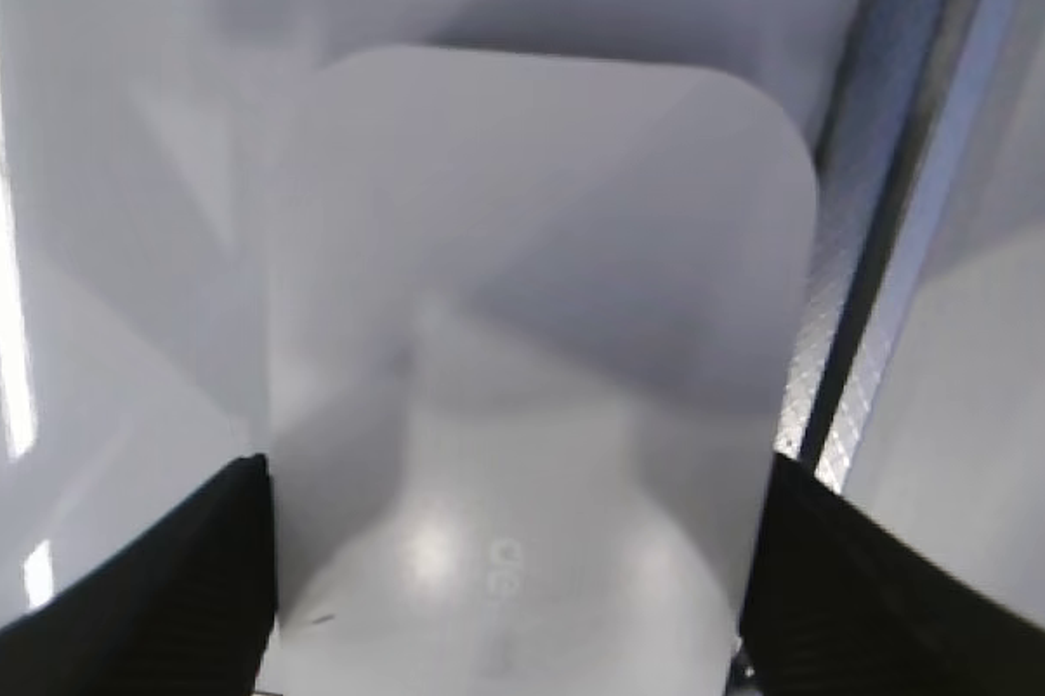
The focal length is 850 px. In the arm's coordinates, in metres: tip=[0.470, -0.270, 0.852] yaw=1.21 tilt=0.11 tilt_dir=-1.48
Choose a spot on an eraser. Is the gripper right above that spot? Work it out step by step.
Eraser: at (538, 375)
Spot straight below the gripper: (500, 504)
Error right in the image ≈ 0.005 m
Error up in the image ≈ 0.027 m
Image right, in the arm's axes = (cos(yaw), sin(yaw)) = (cos(1.21), sin(1.21)) = (0.353, 0.936)
Image up, in the arm's axes = (-sin(yaw), cos(yaw)) = (-0.936, 0.353)
Move = error right × image right + error up × image up = 0.005 × (0.353, 0.936) + 0.027 × (-0.936, 0.353) = (-0.024, 0.014) m
Goal = tip + move = (0.470, -0.270) + (-0.024, 0.014) = (0.446, -0.256) m
Length of the move = √((-0.024)² + 0.014²) = 0.028 m
Lined up (within 0.02 m)? 0.028 ≥ 0.02, so no
